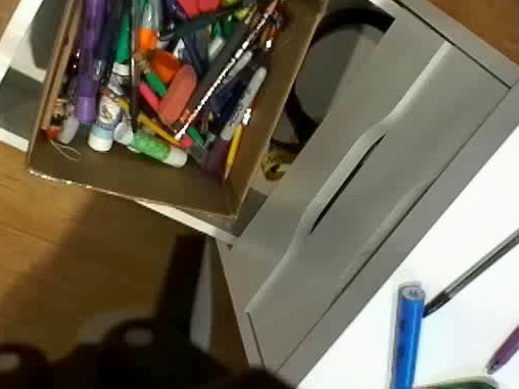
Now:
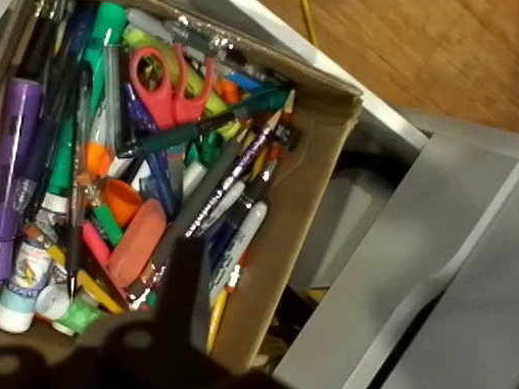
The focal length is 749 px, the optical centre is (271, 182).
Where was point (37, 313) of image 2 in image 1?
[115, 140]
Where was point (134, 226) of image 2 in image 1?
[174, 84]
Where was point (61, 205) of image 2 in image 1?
[125, 70]
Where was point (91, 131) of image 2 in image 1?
[142, 19]
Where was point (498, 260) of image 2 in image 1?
[419, 115]
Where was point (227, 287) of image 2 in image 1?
[241, 123]
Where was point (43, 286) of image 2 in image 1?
[117, 122]
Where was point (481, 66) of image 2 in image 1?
out of view
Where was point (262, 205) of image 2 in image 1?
[263, 69]
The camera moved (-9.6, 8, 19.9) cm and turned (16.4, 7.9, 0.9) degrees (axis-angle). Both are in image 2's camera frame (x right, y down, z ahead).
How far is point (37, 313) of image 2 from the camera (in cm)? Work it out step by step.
Match in image 1: (115, 140)
Lens distortion: small
Without the rotation = (115, 140) rotated by (-16.4, -7.9, -0.9) degrees = (-2, 364)
Disparity in y = 364 - 313 = 51 px
Pixels from centre = 364 - 182 = 182 px
Depth = (focal length * move down - pixels from centre * move ahead) / disparity = (749 * 8 - 182 * 19.9) / 51 = (5992 - 3621.8) / 51 = 2370.2 / 51 = 46.5 cm
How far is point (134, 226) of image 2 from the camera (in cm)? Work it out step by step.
Match in image 1: (174, 84)
Lens distortion: small
Without the rotation = (174, 84) rotated by (-16.4, -7.9, -0.9) degrees = (65, 303)
Disparity in y = 303 - 226 = 77 px
Pixels from centre = 303 - 182 = 121 px
Depth = (focal length * move down - pixels from centre * move ahead) / disparity = (749 * 8 - 121 * 19.9) / 77 = (5992 - 2407.9) / 77 = 3584.1 / 77 = 46.5 cm
